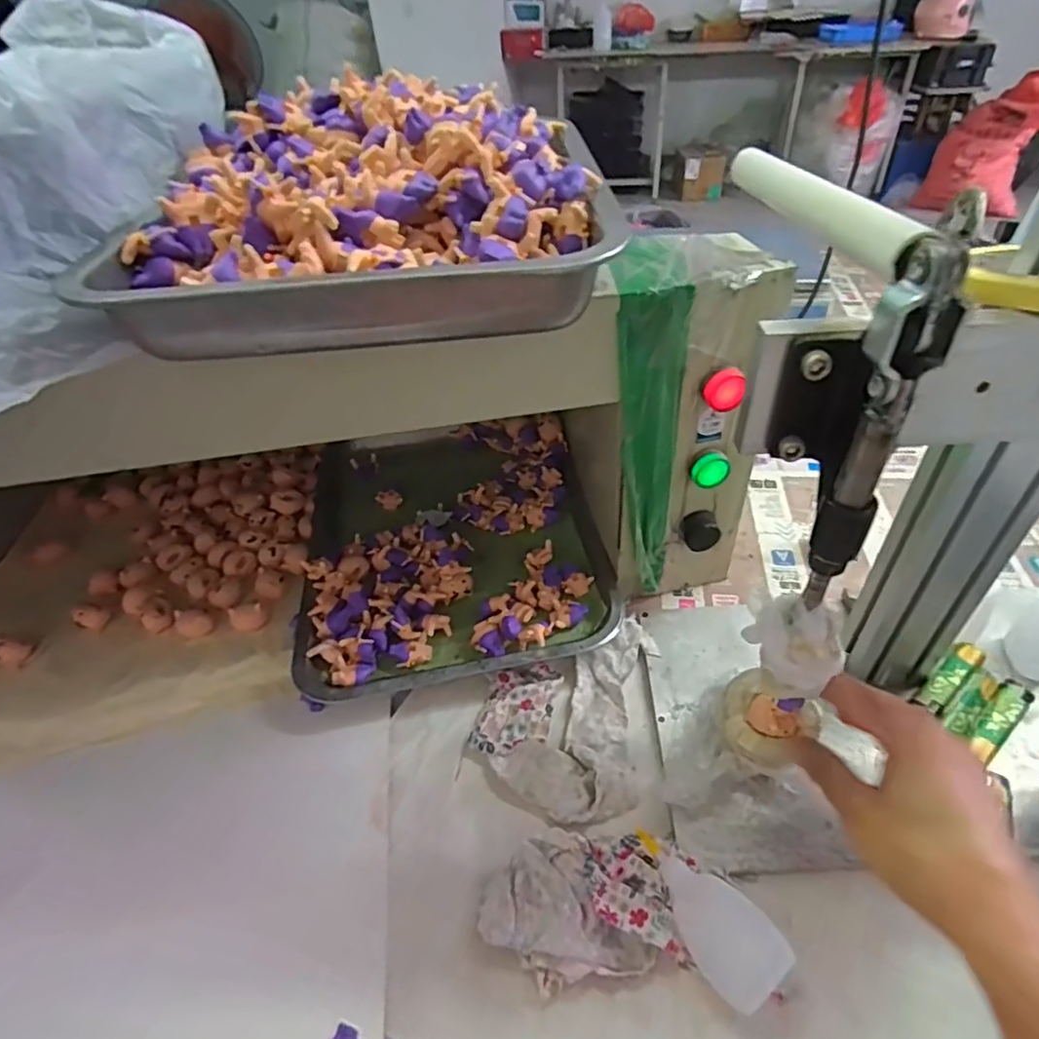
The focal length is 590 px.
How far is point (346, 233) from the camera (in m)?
0.30
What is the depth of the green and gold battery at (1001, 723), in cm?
41.9
